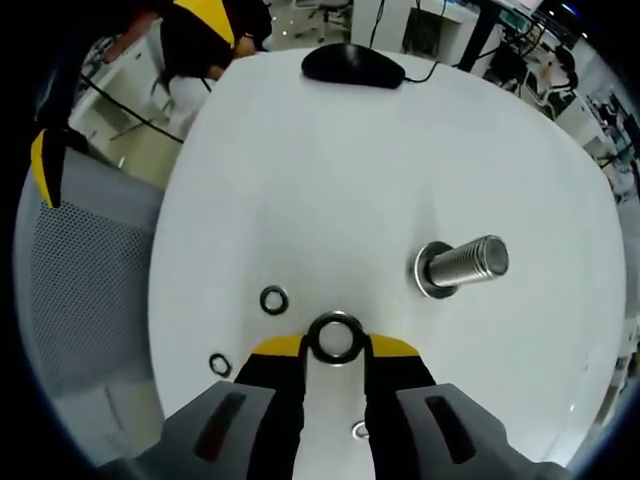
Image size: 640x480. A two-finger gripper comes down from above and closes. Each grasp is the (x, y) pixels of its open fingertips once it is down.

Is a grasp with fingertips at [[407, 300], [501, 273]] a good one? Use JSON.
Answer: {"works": true}

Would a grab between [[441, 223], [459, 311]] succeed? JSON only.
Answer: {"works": true}

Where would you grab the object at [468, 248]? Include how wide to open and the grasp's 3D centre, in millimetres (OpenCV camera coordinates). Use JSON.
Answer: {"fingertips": [[443, 229], [459, 305]], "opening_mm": 41, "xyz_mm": [64, 11, 94]}

